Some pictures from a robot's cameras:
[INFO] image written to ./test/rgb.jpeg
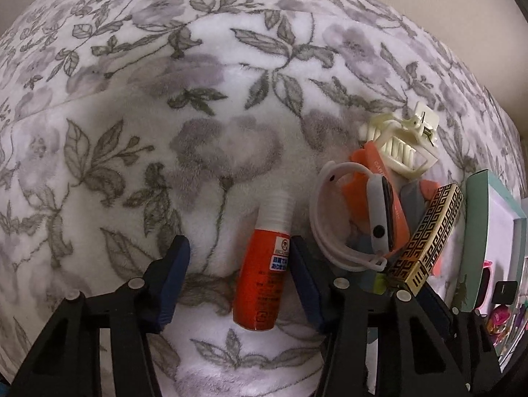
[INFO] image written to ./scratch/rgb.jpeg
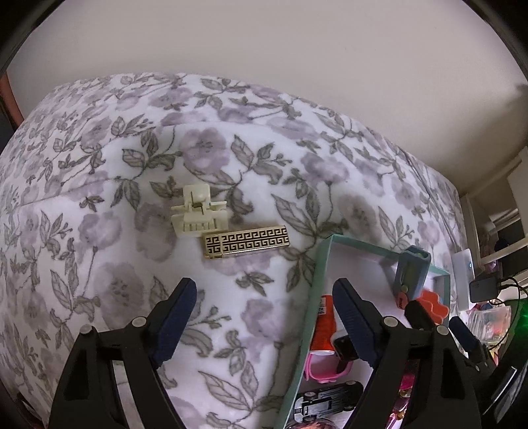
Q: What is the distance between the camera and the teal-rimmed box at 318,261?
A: Approx. 0.194 meters.
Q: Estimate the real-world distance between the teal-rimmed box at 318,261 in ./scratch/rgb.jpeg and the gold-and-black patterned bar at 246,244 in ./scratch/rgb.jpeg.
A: Approx. 0.073 meters.
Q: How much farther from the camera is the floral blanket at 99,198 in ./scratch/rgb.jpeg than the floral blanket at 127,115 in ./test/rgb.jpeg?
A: 0.044 meters.
